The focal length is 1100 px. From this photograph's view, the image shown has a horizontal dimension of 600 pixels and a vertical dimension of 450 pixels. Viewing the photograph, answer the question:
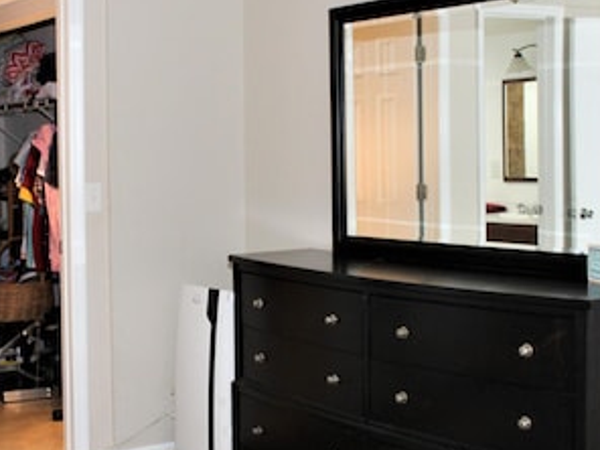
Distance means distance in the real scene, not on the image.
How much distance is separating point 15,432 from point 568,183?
2.92 metres

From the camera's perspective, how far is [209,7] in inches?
194

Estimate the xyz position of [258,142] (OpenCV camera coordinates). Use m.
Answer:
(-0.19, -0.37, 4.99)

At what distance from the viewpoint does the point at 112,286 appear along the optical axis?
15.3 ft

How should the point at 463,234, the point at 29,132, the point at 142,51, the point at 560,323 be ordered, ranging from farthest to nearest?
1. the point at 29,132
2. the point at 142,51
3. the point at 463,234
4. the point at 560,323

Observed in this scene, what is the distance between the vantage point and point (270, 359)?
4198 millimetres

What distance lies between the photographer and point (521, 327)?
325cm

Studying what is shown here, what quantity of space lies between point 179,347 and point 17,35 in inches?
98.6

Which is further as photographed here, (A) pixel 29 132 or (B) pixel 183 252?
(A) pixel 29 132

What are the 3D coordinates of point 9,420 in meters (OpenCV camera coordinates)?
(-1.46, 0.99, 5.39)

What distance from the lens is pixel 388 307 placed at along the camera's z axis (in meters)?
3.65

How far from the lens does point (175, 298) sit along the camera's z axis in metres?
4.87

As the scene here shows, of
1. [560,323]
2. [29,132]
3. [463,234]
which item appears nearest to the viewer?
[560,323]

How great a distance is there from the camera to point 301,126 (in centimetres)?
475

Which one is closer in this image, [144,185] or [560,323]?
[560,323]

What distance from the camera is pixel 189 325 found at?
4571 mm

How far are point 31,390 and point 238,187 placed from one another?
1.79 m

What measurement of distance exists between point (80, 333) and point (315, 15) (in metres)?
1.67

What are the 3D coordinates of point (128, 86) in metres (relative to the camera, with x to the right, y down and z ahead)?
(-0.74, -0.60, 4.66)

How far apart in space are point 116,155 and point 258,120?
0.71 metres

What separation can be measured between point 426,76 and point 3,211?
11.2 feet

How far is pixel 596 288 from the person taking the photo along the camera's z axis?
330 centimetres
